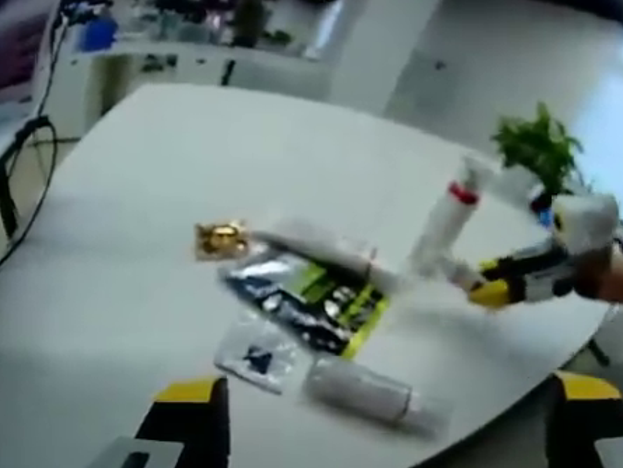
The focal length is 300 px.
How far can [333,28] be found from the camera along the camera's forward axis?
2.574m

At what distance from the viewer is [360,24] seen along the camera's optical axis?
221.0 cm

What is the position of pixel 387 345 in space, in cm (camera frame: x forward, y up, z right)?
(27.8, -11.2, 7.3)

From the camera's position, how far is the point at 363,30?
2254 mm

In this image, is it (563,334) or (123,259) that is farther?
(563,334)

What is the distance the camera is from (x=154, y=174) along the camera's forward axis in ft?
1.386

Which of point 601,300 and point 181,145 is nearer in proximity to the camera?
point 601,300

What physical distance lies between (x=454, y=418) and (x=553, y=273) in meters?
0.187

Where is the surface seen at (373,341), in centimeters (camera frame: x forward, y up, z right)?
(28.0, -10.7, 5.9)

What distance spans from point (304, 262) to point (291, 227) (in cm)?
4.9

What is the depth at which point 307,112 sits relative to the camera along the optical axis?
0.948 metres

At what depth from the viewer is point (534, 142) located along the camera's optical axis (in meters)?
0.808

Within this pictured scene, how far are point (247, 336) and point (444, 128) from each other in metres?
3.113

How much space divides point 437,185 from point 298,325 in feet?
1.966

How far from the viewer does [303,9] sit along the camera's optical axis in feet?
14.225

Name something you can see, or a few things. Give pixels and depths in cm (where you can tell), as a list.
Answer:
- gold packet [220, 240]: 34.3 cm
- small clear sachet [256, 355]
- upright bottle [440, 227]: 35.5 cm
- round white table [112, 229]
- long white pack [322, 244]: 34.7 cm
- green sachet [307, 299]: 30.0 cm

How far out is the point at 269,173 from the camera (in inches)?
20.29
